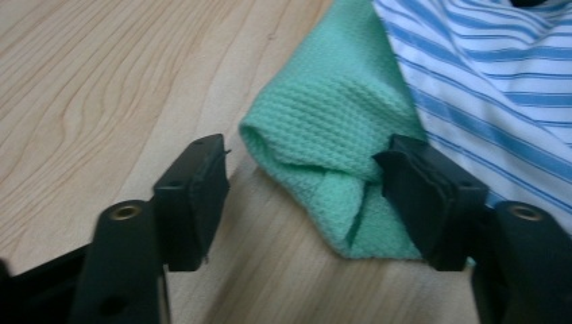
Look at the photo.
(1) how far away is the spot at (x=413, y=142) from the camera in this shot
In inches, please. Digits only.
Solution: 3.3
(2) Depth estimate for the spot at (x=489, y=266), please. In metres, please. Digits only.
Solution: 0.062
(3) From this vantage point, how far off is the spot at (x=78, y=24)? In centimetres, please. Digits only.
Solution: 13.9
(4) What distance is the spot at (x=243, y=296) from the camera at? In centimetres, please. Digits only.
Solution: 9.4
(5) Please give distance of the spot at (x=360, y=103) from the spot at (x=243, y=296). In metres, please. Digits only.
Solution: 0.071
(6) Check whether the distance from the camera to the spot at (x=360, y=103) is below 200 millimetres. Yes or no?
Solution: yes
